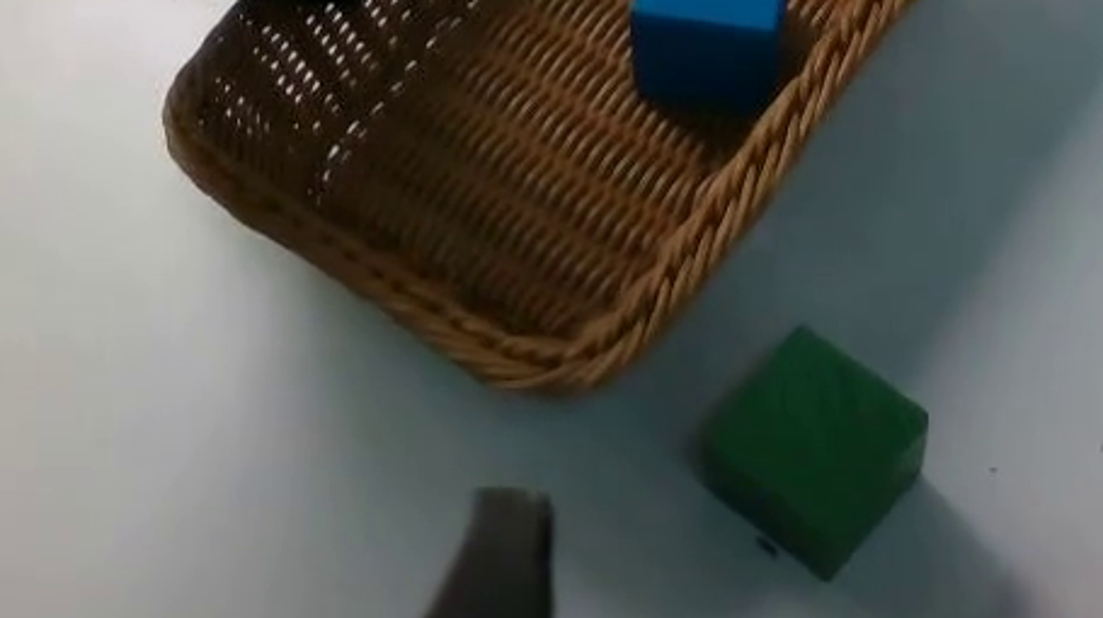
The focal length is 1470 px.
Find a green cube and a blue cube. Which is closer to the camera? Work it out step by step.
Green cube: pixel (818, 451), depth ≈ 43.8 cm
Blue cube: pixel (713, 6), depth ≈ 50.9 cm
Depths: 43.8 < 50.9
Closer to the camera: green cube
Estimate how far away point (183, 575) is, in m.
0.502
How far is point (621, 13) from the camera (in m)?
0.589
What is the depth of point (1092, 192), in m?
0.524
